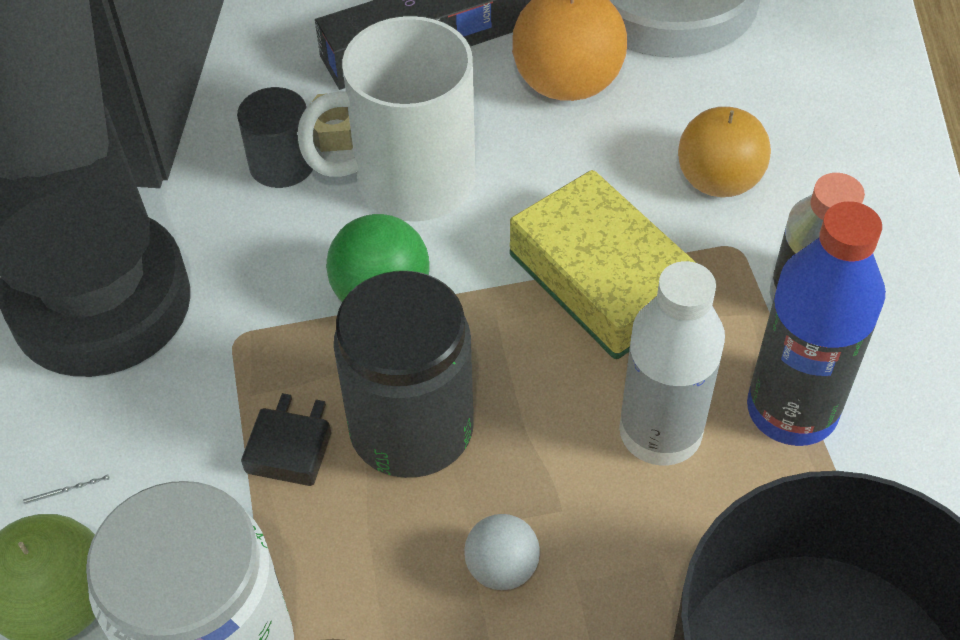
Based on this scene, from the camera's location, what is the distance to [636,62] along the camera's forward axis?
1.027 meters

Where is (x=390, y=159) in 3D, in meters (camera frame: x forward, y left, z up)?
(0.890, 0.059, 0.106)

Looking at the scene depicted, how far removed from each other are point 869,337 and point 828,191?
0.106 m

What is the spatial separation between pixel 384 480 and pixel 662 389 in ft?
0.597

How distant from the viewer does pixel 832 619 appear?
0.758m

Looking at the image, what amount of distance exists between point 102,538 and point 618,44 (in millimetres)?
512

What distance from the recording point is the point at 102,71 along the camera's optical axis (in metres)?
0.870

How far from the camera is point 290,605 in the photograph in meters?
0.772

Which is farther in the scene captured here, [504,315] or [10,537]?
[504,315]

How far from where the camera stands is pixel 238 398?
0.855 metres

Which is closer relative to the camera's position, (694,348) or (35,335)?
(694,348)

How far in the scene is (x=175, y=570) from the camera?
650mm

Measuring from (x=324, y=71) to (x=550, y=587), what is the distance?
0.454 meters

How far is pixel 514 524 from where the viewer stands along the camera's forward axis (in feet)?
2.478

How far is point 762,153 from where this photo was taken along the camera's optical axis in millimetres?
911

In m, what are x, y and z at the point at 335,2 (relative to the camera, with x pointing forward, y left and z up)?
(1.072, 0.115, 0.252)

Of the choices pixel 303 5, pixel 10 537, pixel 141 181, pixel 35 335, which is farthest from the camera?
pixel 303 5

